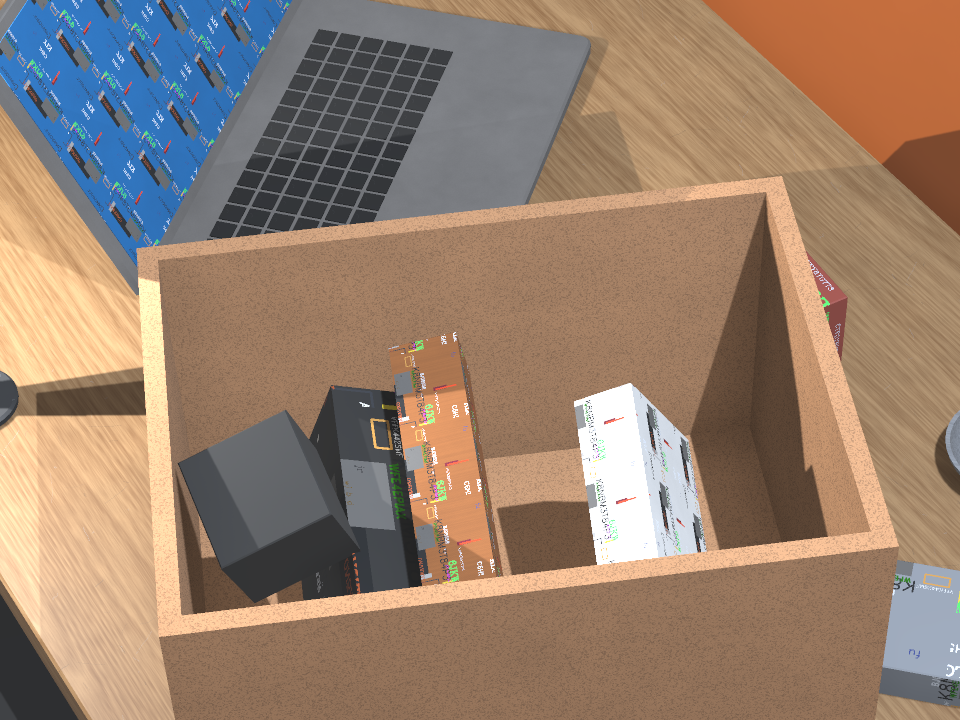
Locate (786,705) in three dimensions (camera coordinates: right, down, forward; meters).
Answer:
(0.177, 0.199, 1.486)

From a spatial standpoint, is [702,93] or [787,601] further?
[702,93]

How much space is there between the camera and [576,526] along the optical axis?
1691mm

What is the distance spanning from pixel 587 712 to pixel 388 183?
22.46 inches

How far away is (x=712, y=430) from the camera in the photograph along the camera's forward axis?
1.743 meters

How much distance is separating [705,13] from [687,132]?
0.473 ft

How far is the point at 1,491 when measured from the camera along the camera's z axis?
1.731 m

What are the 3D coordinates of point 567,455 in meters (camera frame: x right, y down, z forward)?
(0.059, 0.064, 1.734)

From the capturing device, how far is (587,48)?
2.015m

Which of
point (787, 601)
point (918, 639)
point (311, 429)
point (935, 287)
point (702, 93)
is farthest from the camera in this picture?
point (702, 93)

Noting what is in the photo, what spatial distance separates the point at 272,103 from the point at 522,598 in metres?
0.704

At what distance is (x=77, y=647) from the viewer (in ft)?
5.377

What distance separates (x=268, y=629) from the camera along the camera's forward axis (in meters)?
1.373

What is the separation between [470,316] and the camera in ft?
5.360

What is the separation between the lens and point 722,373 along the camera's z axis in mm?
1704

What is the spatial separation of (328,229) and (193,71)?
0.393m

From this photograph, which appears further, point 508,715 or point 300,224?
point 300,224
